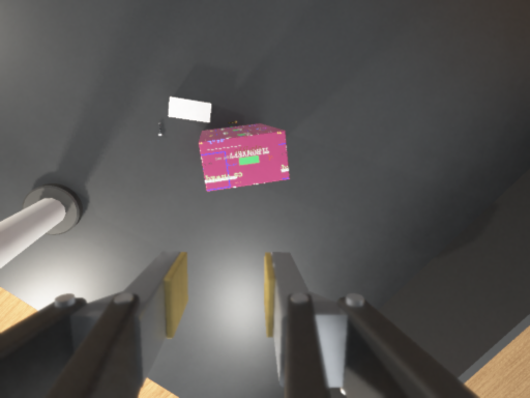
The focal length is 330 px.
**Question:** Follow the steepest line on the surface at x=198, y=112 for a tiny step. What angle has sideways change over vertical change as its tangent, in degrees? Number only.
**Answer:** 90

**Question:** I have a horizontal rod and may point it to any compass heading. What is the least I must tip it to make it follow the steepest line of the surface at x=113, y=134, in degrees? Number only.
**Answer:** 0

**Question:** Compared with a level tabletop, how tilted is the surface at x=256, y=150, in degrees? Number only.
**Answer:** 0

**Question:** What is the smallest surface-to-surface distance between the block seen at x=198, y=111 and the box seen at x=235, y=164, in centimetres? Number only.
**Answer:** 1.4

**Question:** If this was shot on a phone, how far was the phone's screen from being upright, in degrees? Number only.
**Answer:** 72

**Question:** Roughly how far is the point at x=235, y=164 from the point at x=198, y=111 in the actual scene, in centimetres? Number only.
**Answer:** 19.2

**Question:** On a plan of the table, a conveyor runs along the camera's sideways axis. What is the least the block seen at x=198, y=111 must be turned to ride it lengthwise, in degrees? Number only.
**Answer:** 9

